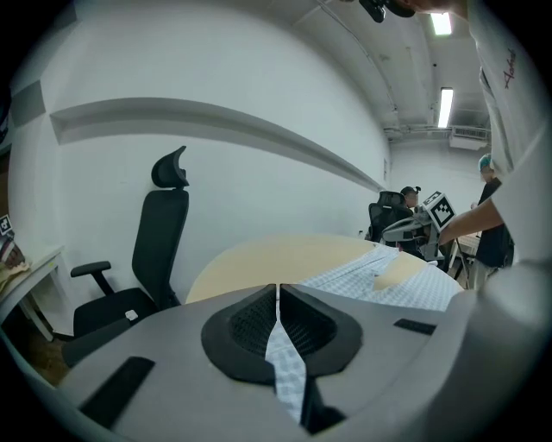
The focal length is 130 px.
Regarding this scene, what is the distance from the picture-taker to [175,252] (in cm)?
37.1

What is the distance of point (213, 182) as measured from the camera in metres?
0.771

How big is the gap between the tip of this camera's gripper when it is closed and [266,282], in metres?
0.264

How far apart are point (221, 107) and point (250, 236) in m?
0.889

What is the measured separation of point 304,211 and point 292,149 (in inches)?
24.14

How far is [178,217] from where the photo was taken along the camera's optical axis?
0.358m

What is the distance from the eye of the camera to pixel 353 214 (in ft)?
6.771

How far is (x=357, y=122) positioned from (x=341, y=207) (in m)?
1.375

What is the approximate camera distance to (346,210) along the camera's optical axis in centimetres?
187.6

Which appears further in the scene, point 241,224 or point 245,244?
point 241,224

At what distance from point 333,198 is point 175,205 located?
5.396 feet

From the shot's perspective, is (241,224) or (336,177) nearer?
(241,224)

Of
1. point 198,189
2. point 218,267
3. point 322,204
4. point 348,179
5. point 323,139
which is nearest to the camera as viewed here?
point 218,267

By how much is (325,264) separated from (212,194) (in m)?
0.755

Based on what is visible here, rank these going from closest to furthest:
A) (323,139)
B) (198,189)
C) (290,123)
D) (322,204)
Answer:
(198,189), (290,123), (323,139), (322,204)

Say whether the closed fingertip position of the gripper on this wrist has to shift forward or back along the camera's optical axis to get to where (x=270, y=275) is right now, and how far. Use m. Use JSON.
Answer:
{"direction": "forward", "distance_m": 0.267}

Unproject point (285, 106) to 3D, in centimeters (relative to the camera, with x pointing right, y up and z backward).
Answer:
(6.0, 86.4, -80.3)

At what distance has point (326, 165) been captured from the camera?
1.430 m

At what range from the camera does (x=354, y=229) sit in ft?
7.215

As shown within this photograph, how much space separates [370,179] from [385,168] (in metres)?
1.339

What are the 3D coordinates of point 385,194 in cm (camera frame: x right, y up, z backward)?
(115.5, 27.8, -115.2)

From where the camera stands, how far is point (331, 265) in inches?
17.83

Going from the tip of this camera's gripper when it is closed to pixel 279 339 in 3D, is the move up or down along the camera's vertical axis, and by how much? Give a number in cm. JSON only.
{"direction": "down", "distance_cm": 15.2}

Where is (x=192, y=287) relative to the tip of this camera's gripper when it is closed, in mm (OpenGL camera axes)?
(-227, -119, -173)

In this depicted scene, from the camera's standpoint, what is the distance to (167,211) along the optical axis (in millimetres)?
396

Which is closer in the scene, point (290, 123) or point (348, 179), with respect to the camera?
point (290, 123)

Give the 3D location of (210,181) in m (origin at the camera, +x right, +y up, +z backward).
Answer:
(-0.421, 0.248, -0.762)
